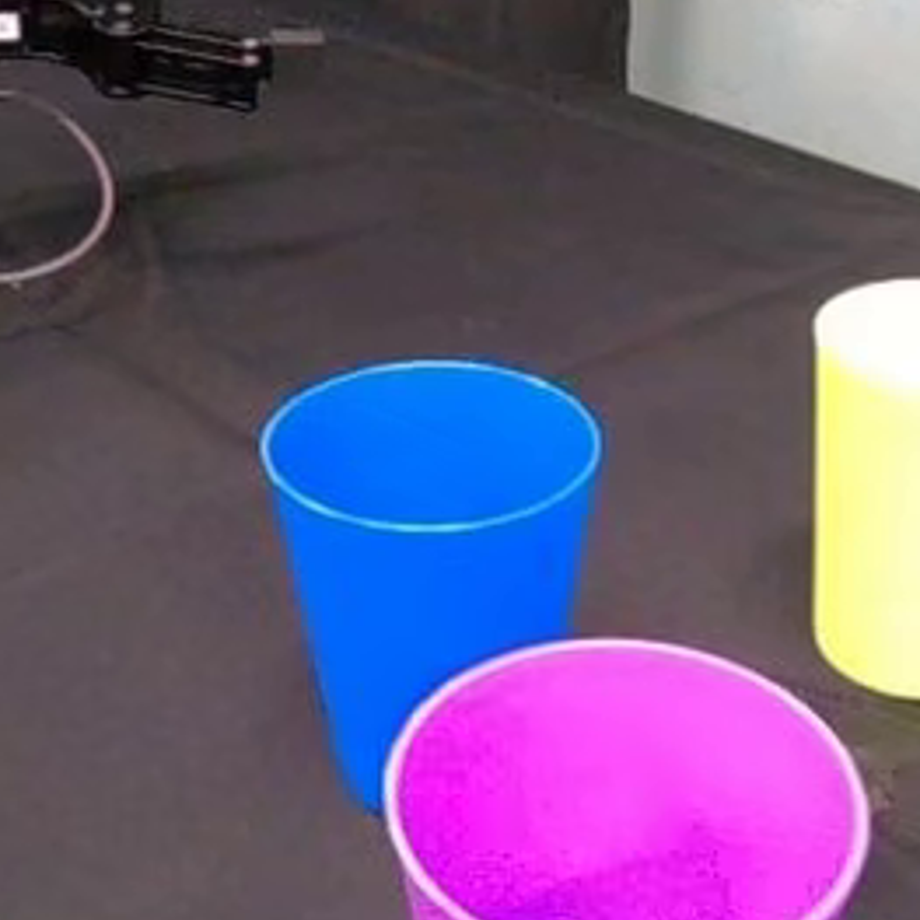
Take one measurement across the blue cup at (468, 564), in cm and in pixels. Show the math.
Actual size ≈ 5.6 cm
Edges: (299, 605), (585, 536)
Apparent size = √((585 − 299)² + (605 − 536)²) = 294 px
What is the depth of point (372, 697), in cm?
26.7
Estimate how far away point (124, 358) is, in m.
0.469
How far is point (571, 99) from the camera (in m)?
0.718
